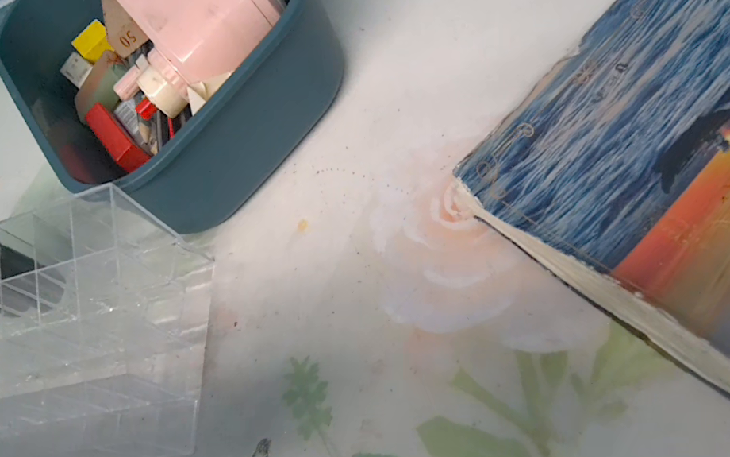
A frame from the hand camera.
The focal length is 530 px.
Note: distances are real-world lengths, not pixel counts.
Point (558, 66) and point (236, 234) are 181 millimetres apart.
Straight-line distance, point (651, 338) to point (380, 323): 107 millimetres.
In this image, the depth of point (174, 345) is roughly 277 millimetres.
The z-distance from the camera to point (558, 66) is 238 millimetres.
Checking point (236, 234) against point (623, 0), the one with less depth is point (623, 0).
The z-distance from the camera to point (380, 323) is 239 millimetres.
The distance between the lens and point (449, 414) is 209 millimetres.
